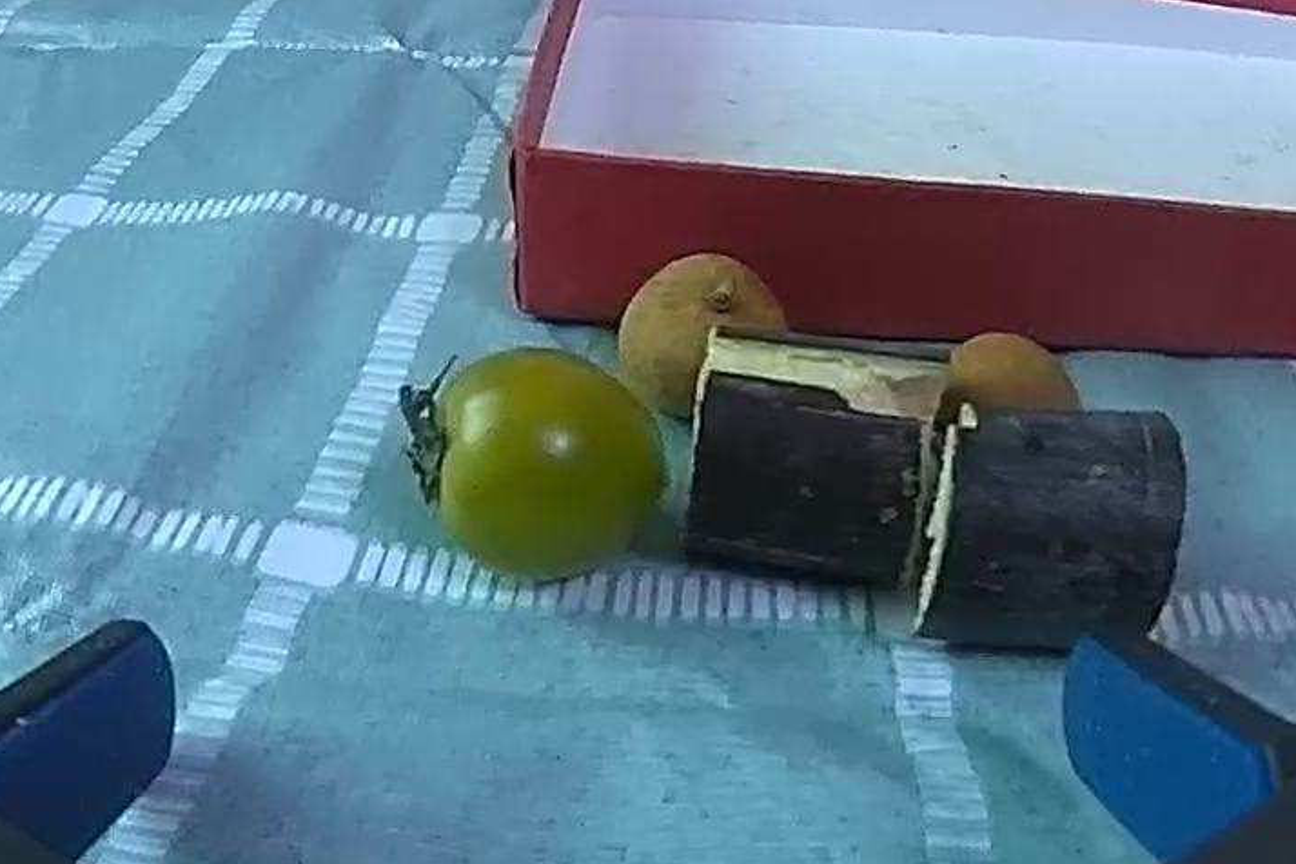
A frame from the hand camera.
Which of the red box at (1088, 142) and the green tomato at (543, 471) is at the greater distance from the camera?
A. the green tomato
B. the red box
B

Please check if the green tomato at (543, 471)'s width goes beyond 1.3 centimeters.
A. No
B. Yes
B

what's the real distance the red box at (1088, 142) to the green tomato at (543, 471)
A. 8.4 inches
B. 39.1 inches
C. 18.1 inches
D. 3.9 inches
A

